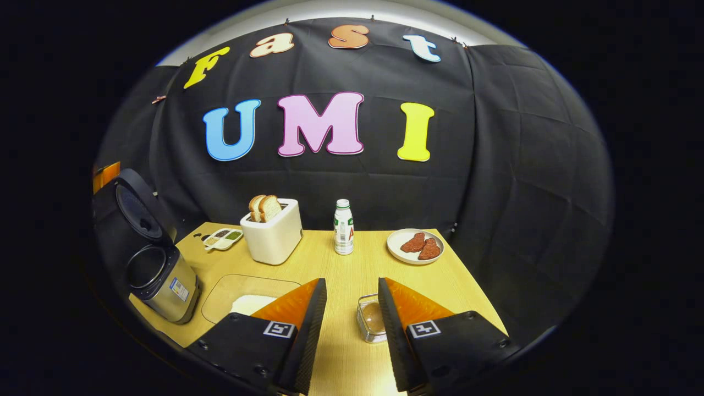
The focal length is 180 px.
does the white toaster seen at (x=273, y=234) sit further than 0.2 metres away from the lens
yep
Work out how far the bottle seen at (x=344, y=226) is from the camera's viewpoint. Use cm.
I'd say 54.1 centimetres.
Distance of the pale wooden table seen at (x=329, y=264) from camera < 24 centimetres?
nope
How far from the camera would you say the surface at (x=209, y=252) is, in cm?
The depth is 47.9 centimetres.
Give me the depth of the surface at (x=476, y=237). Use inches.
The surface at (x=476, y=237) sits about 30.4 inches away.
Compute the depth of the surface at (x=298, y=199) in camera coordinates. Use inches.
Around 31.3 inches.
